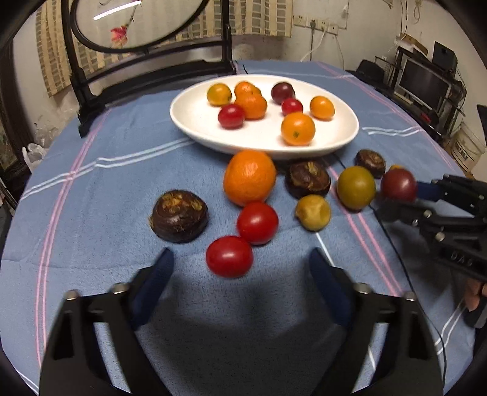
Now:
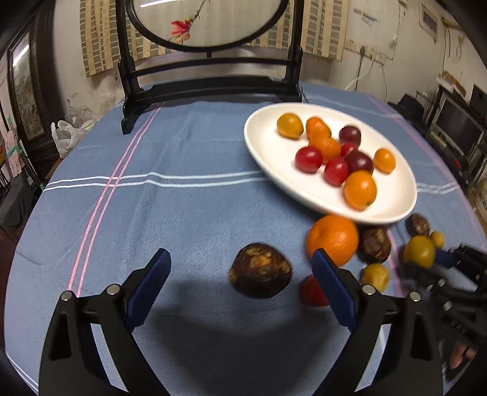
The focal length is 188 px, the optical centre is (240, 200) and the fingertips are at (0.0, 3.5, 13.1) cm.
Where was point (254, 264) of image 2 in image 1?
[165, 206]
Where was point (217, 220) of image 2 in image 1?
[148, 183]
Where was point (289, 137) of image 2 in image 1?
[219, 105]
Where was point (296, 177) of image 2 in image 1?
[221, 133]
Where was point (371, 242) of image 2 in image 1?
[299, 173]
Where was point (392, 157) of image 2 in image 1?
[330, 101]
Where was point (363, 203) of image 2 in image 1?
[285, 139]
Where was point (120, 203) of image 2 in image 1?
[76, 189]
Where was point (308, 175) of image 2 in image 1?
[234, 130]
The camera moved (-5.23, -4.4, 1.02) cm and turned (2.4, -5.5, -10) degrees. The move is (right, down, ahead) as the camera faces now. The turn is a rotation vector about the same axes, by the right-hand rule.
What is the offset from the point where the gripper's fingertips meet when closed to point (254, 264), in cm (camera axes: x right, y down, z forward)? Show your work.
Same point in image 1: (165, 206)
Lens distortion: small
Corrected for the turn = (165, 206) rotated by (-2.4, 5.5, 10) degrees = (184, 202)
Shift in x = 184 − 254 = -70 px
Pixels from centre = 184 − 240 = -56 px
Depth = (focal length × move right − pixels from centre × move ahead) / shift = (188 × (-5.23) − (-56) × 1.02) / (-70) = (-983.24 − (-57.12)) / (-70) = -926.12 / (-70) = 13.2 cm
Right of the camera ≈ 1.0 cm
Down from the camera ≈ 4.7 cm
Offset = (right, down, depth) − fingertips = (1.0, 4.7, 13.2) − (0.0, 3.5, 13.1) = (1.0, 1.2, 0.1) cm
Between the fingers? maybe
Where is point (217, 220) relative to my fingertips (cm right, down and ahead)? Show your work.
Same point in image 1: (148, 183)
Lens distortion: too large to triangulate
Depth by eye ≈ 17.5 cm
Right of the camera = (x − centre x) × depth / focal length = (217 − 240) × 17.5 / 188 = -2.1 cm
Down from the camera = (y − centre y) × depth / focal length = (220 − 200) × 17.5 / 188 = 1.9 cm
Offset = (right, down, depth) − fingertips = (-2.1, 1.9, 17.5) − (0.0, 3.5, 13.1) = (-2.1, -1.6, 4.4) cm
Between the fingers? no
